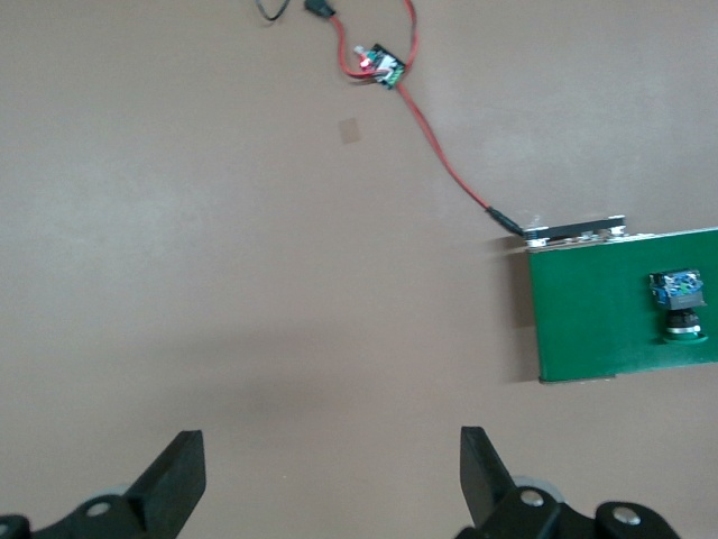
> Is the separation between the point at x=587, y=310 and the camera under 0.4 m? Yes or no?
No
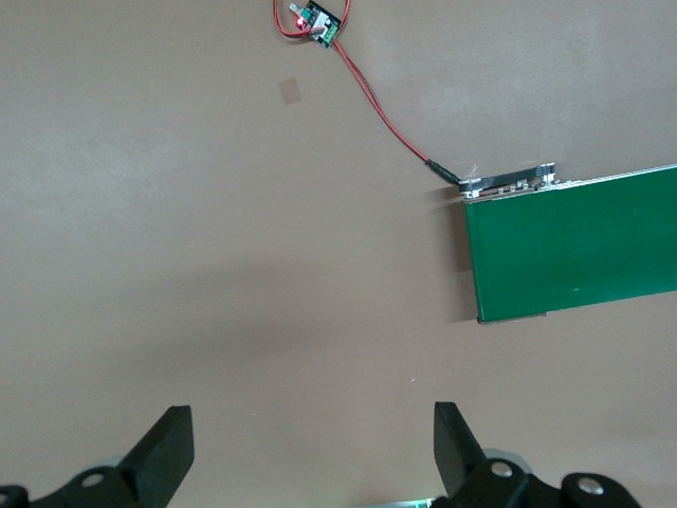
> Is the separation between the point at x=554, y=235 and the camera under 0.9 m? Yes or no?
Yes
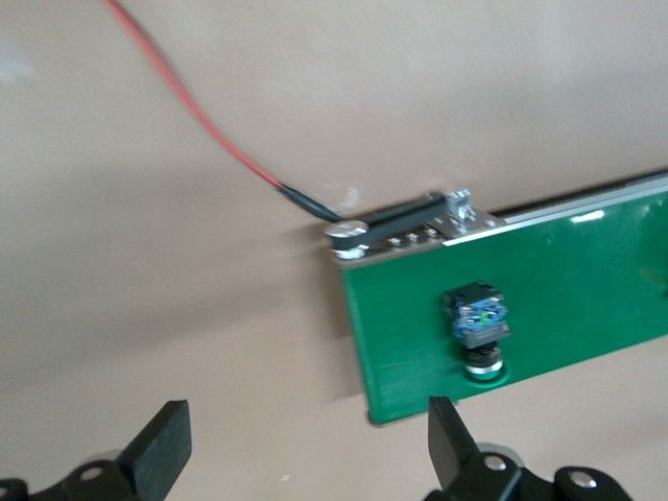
> Is the separation between the point at x=302, y=123 and the camera under 0.14 m? Yes or no?
No
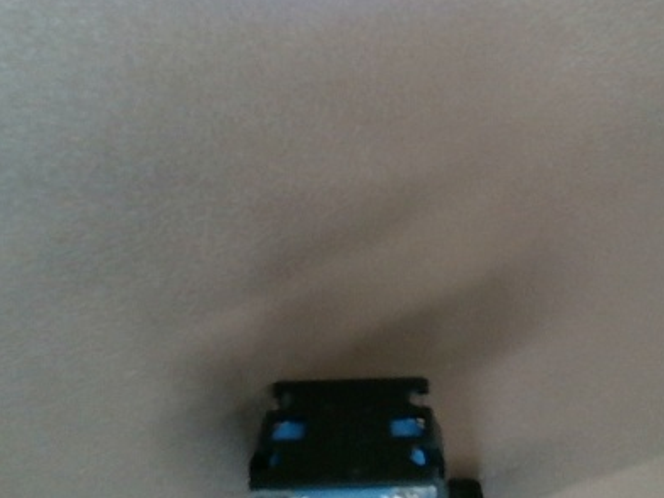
> Is the separation between the point at x=295, y=271 and the camera under 0.16 m? Yes or no?
Yes
